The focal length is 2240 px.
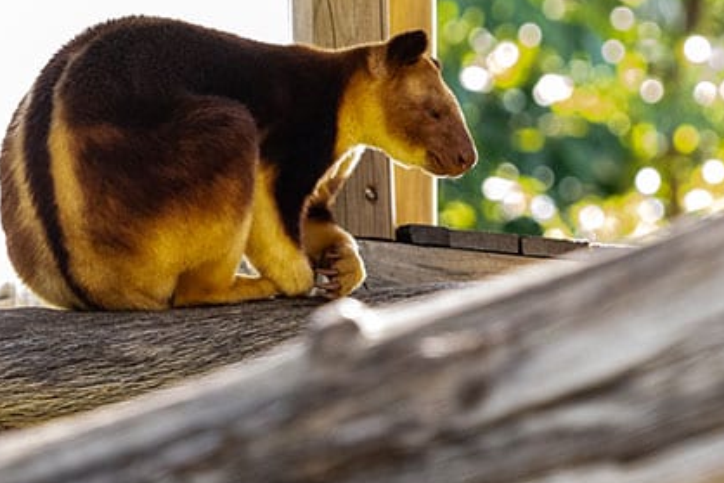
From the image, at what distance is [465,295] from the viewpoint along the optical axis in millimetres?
1911

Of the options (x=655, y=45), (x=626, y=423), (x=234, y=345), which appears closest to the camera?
(x=626, y=423)

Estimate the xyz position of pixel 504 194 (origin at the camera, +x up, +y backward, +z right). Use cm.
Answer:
(30, -1462, 93)

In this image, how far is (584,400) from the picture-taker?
72.0 inches

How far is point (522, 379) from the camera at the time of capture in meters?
1.84

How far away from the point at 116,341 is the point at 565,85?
34.2ft

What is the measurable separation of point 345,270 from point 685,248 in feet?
11.1

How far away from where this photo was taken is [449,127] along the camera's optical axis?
5.39 m

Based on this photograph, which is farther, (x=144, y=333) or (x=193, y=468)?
(x=144, y=333)

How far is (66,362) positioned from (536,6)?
10.1 m

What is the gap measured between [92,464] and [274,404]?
0.57 feet

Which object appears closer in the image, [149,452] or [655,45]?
[149,452]

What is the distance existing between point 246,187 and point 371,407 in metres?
3.00

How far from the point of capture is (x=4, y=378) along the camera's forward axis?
15.3ft

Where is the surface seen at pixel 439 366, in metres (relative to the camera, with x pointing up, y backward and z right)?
(-0.10, -1.87, 0.06)

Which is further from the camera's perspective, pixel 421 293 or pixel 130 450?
pixel 421 293

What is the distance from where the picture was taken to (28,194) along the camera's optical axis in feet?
16.7

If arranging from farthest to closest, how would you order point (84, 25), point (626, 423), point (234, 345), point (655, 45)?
point (655, 45) → point (84, 25) → point (234, 345) → point (626, 423)

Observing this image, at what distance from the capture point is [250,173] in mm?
4871

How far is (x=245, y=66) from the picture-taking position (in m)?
5.17

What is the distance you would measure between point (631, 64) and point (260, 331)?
35.4 feet

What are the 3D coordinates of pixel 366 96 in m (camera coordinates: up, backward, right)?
(0.34, -5.26, 0.01)

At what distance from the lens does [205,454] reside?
1.92 metres
